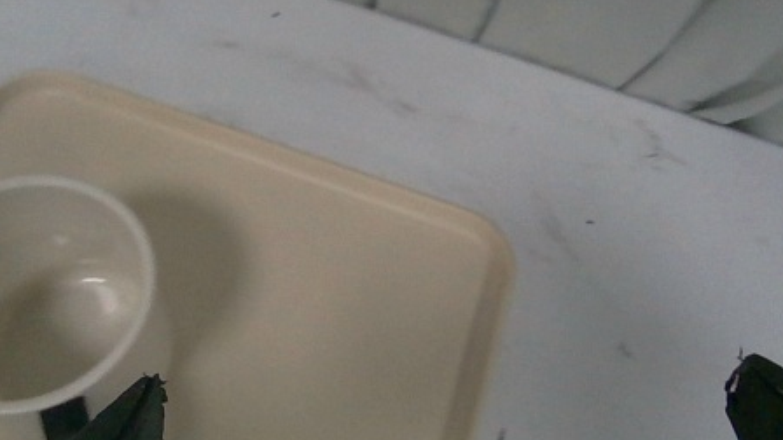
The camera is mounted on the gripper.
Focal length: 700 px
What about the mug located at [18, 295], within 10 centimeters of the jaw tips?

no

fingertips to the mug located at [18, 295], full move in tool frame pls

17.2 centimeters left, 12.4 centimeters down and 19.1 centimeters forward

